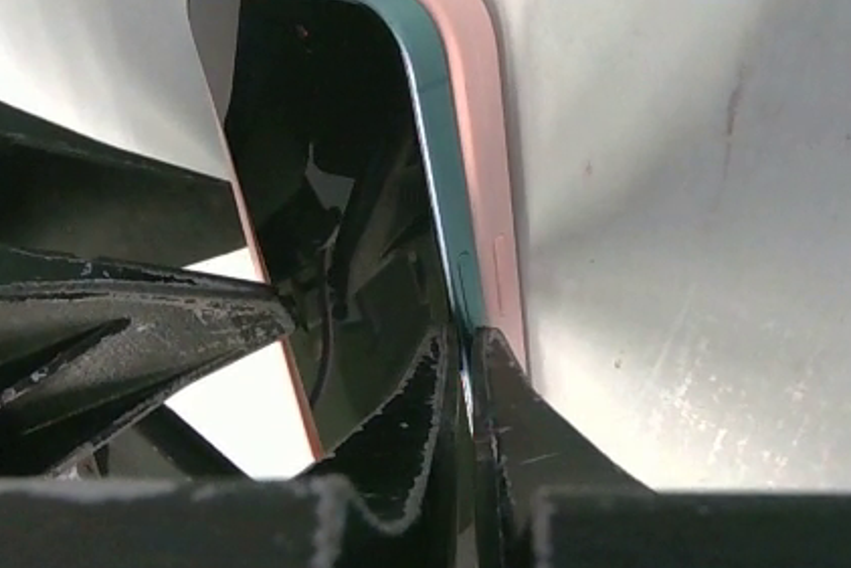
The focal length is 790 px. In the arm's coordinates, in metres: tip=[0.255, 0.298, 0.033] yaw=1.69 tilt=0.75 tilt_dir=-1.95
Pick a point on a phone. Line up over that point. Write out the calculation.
Phone: at (350, 63)
Where the gripper would land: (522, 299)
Offset right in the image ≈ -0.022 m
Offset up in the image ≈ 0.049 m
Image right, in the arm's axes = (cos(yaw), sin(yaw)) = (cos(1.69), sin(1.69)) = (-0.119, 0.993)
Image up, in the arm's axes = (-sin(yaw), cos(yaw)) = (-0.993, -0.119)
Move = offset right * image right + offset up * image up = -0.022 * (-0.119, 0.993) + 0.049 * (-0.993, -0.119) = (-0.046, -0.028) m
Target = tip + move = (0.255, 0.298) + (-0.046, -0.028) = (0.209, 0.270) m
Length of the move = sqrt((-0.046)^2 + (-0.028)^2) = 0.054 m
Lined up before the move (within 0.02 m)? 0.054 >= 0.02, so no
